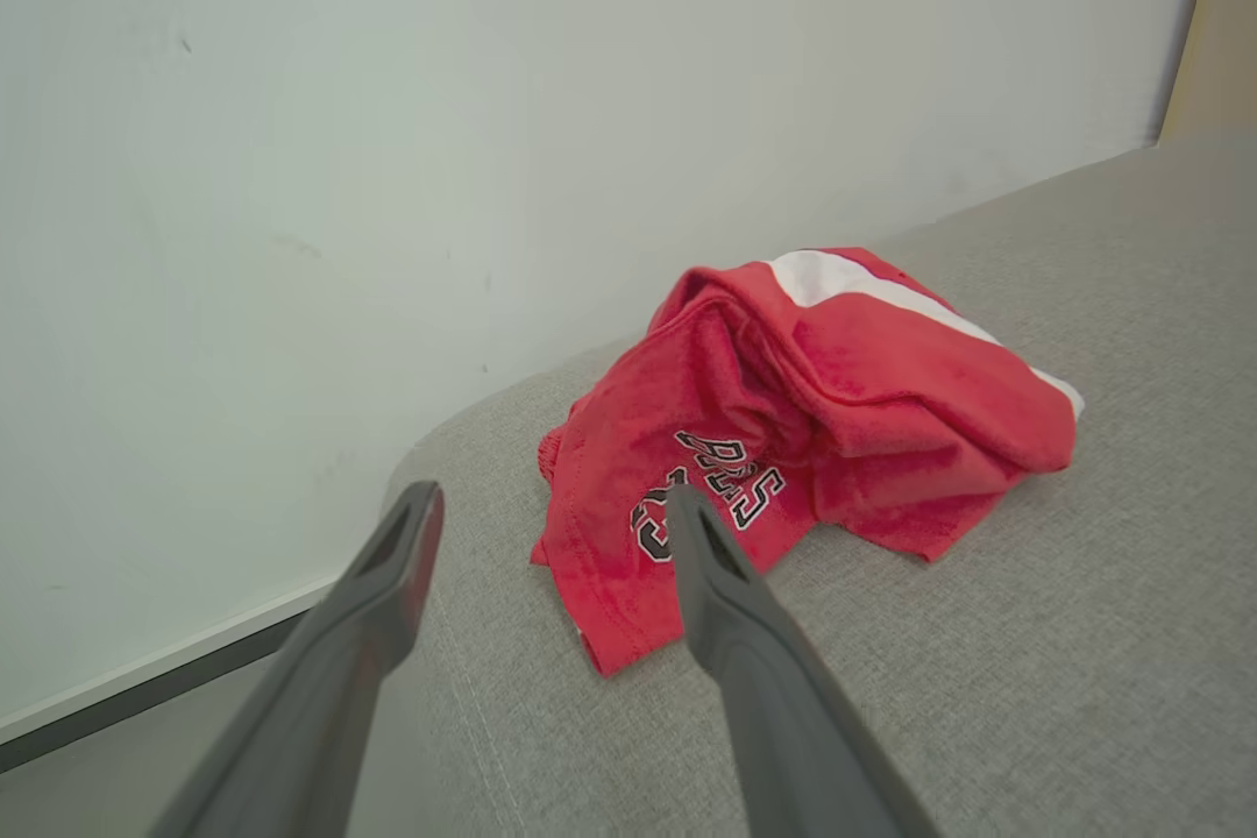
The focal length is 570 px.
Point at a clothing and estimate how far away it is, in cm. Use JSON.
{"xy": [809, 393], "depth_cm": 16.7}
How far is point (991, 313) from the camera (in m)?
0.287
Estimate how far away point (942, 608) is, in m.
0.174
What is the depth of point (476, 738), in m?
0.213
